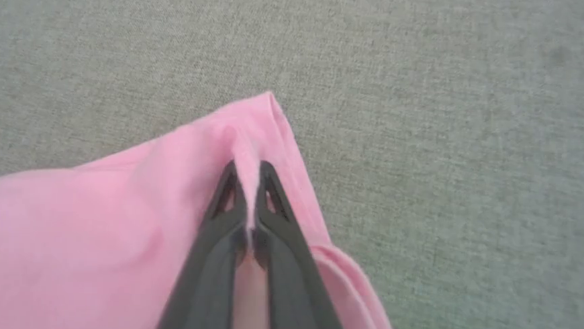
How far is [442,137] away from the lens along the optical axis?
4.85 inches

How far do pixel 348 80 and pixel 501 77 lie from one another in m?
0.054

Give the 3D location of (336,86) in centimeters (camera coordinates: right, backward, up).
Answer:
(1.7, -13.1, 3.0)

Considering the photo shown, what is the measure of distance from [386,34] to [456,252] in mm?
85

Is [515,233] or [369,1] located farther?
[369,1]

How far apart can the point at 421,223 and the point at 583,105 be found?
0.071 meters

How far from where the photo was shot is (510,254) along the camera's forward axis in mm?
111

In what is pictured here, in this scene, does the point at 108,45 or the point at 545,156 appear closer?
the point at 545,156

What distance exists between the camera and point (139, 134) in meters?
0.128

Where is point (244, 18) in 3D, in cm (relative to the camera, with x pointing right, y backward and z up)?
(-2.1, -14.5, 6.6)

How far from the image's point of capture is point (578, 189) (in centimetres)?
11.7

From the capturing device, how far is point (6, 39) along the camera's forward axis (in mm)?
150

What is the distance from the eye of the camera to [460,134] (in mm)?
123

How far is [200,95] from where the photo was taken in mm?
132

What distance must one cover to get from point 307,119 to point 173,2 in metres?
0.092

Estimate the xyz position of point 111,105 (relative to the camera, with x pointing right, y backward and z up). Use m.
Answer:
(-0.077, -0.133, 0.025)

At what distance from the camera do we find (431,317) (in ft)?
0.348

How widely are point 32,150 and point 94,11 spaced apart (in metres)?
0.079

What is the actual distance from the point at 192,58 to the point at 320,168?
0.074 meters

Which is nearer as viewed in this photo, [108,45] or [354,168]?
[354,168]

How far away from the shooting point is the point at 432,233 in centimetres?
11.3
